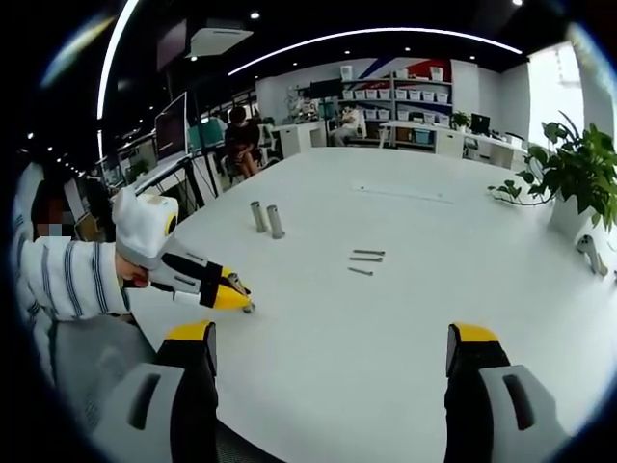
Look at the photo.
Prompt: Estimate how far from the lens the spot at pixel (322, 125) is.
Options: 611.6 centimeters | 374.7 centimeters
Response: 374.7 centimeters

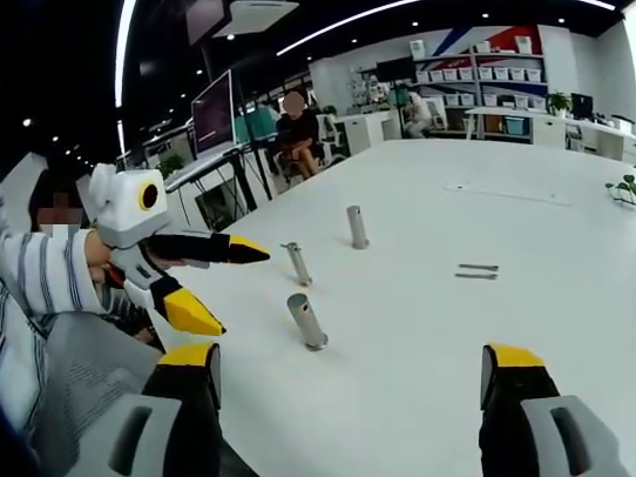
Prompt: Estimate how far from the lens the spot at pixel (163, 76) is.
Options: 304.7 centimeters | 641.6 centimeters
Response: 304.7 centimeters

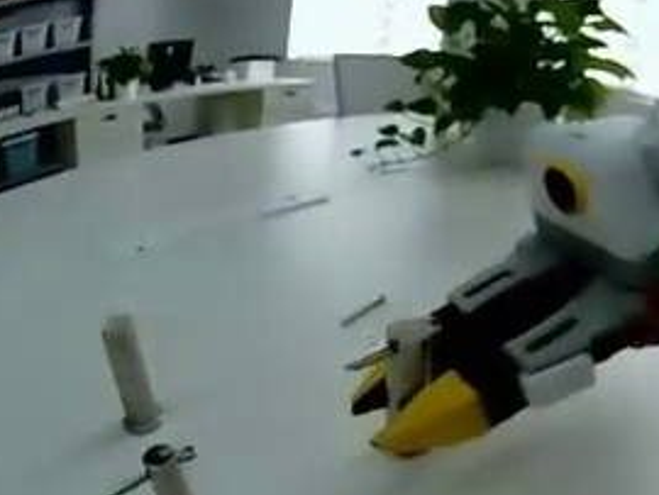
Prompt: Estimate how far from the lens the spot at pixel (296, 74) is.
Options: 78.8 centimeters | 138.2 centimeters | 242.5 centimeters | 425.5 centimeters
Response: 425.5 centimeters

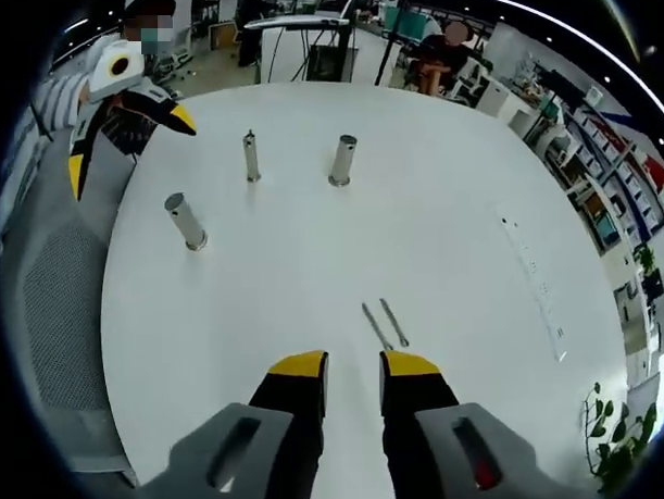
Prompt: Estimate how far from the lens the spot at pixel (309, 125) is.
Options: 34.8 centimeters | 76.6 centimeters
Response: 34.8 centimeters

